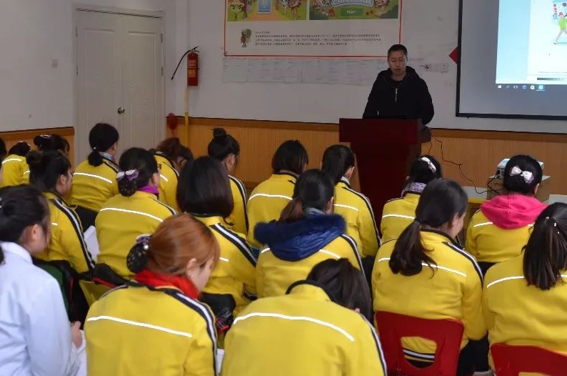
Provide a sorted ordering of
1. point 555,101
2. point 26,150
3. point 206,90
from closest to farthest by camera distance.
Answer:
point 26,150, point 555,101, point 206,90

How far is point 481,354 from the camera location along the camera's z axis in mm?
2599

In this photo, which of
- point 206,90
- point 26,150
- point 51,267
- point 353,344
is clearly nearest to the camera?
point 353,344

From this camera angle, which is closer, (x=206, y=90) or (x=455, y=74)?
(x=455, y=74)

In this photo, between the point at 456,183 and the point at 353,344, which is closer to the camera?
the point at 353,344

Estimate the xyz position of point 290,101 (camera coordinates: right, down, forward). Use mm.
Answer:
(74, -957, 8124)

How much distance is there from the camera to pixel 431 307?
2405 mm

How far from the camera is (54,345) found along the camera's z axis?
6.12ft

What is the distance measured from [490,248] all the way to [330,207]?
682 mm

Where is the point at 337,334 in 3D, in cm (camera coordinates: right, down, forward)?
(11, 30, 154)

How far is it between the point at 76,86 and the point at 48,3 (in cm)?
88

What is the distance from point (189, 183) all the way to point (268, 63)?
5695mm

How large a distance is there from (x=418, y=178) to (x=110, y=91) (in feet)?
17.2

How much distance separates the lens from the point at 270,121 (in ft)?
27.0

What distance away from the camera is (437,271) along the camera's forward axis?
7.86ft

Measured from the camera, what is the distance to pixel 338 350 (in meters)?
1.53

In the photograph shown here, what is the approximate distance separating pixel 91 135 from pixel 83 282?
182 centimetres

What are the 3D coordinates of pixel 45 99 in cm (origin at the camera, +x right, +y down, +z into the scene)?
(-235, -88, 715)

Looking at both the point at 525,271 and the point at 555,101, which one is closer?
the point at 525,271

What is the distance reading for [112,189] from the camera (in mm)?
4000

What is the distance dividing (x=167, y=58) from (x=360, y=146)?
13.9ft

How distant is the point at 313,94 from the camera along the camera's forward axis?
315 inches

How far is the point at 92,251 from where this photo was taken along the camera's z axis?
11.2ft
